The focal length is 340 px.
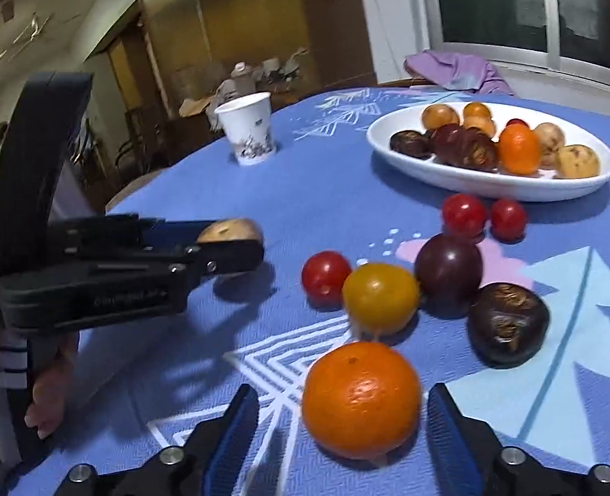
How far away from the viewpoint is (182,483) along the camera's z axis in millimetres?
64

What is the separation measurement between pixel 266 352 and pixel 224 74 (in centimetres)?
181.8

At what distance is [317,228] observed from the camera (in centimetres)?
26.4

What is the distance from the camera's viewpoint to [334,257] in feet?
0.622

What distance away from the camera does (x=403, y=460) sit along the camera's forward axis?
11.1cm

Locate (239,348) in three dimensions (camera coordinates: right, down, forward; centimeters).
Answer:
(-3.8, 5.6, 18.4)

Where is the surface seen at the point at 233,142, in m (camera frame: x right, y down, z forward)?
(-0.094, -0.140, 0.419)

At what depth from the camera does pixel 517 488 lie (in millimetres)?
48

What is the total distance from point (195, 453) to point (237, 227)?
145mm

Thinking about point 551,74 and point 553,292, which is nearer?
point 553,292

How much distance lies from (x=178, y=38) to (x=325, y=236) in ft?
6.370

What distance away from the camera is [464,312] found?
161 millimetres

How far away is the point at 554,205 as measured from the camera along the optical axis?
222 mm

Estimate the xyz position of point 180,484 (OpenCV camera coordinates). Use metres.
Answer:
(-0.033, 0.055, 0.063)

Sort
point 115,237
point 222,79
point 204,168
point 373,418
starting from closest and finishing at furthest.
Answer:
point 373,418, point 115,237, point 204,168, point 222,79

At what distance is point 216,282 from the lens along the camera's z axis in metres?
0.240

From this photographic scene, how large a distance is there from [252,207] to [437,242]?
0.659ft

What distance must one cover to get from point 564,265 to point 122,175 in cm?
243.5

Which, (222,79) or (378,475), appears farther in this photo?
(222,79)

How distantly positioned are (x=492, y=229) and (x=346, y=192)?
0.134 metres

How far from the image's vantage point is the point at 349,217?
10.44 inches

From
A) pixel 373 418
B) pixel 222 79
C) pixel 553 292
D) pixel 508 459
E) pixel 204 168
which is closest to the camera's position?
pixel 508 459

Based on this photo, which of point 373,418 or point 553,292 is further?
point 553,292
